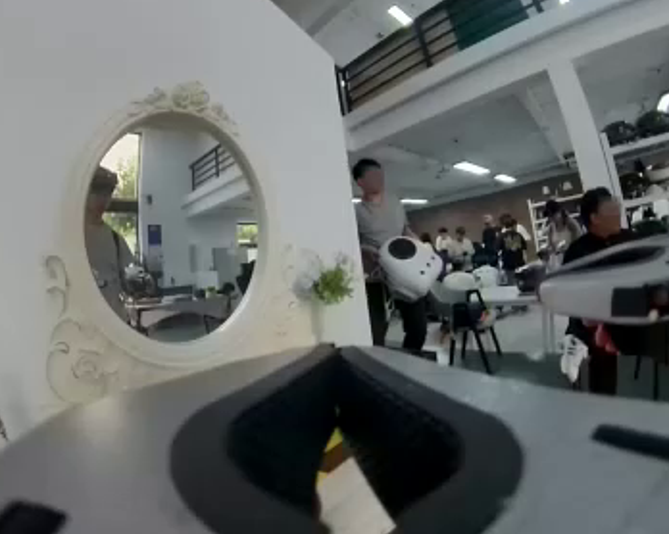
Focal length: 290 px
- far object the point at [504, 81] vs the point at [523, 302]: The point at [523, 302].
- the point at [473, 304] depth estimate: 2.2 metres.
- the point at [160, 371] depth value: 0.6 metres.
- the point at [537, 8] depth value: 1.7 metres.
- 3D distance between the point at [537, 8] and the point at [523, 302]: 2.8 metres.
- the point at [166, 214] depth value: 0.6 metres.
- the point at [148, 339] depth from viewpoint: 0.6 metres.
